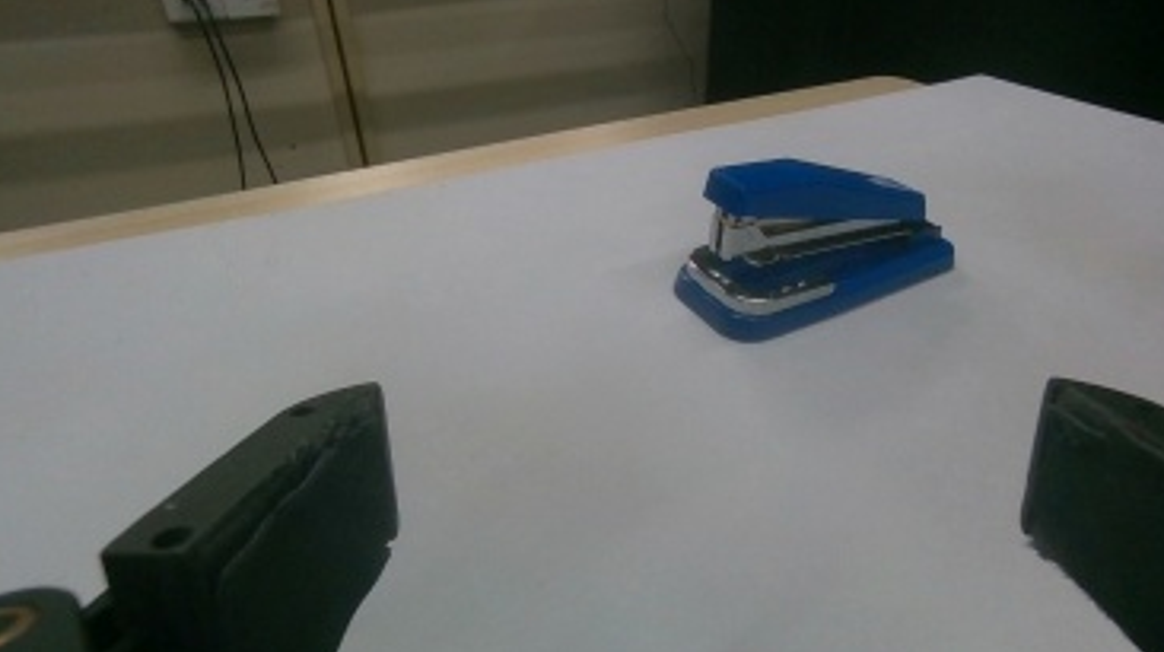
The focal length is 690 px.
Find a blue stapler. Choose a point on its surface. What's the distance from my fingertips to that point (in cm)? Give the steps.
Where the fingertips would meet: at (698, 412), depth ≈ 11.4 cm
Blue stapler: at (825, 236), depth ≈ 29.9 cm
Ahead = object depth - fingertip depth = 29.9 - 11.4 = 18.5 cm
Right of the fingertips ≈ 7.1 cm
Down from the fingertips ≈ -6.4 cm
Straight-line distance = √(ahead² + right² + down²) = √(18.5² + 7.1² + (-6.4)²) = 20.8 cm
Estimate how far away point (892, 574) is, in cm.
19.2
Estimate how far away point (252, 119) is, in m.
1.25
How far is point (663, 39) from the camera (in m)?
1.70
